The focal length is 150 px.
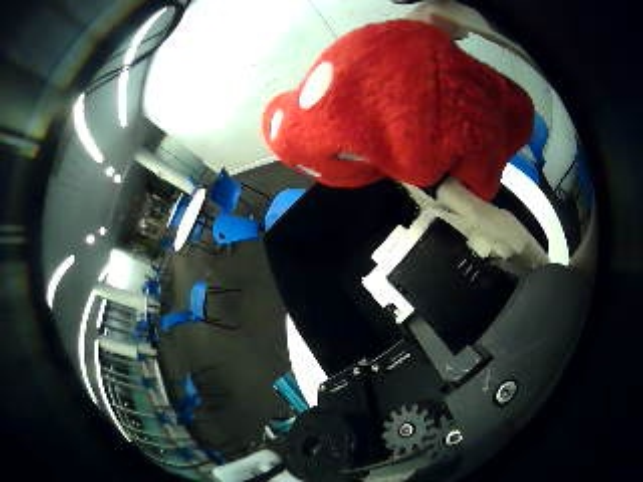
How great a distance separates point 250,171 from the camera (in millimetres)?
3277

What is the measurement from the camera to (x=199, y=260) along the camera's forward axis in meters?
2.752

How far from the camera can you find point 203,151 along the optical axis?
2.797 meters

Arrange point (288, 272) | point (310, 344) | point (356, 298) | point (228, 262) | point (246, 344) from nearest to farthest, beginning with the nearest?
point (310, 344)
point (288, 272)
point (356, 298)
point (246, 344)
point (228, 262)

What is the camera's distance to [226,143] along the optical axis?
2.543 metres

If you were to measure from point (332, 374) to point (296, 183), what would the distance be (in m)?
2.317

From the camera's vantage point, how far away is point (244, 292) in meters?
1.783

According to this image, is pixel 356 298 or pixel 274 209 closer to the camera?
pixel 356 298

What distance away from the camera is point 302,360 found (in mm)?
386

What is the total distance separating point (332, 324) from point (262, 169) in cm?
344.2

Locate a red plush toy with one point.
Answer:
(392, 101)

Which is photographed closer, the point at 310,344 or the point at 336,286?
the point at 310,344

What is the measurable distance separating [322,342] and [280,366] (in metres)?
1.639

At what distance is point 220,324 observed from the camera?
135.1 centimetres

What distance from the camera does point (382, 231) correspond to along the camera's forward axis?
1.399 ft

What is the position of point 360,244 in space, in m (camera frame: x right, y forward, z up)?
(0.120, 0.431, -0.019)

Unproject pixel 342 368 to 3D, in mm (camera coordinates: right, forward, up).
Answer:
(29, 147, -161)

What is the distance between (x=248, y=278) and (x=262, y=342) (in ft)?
2.723
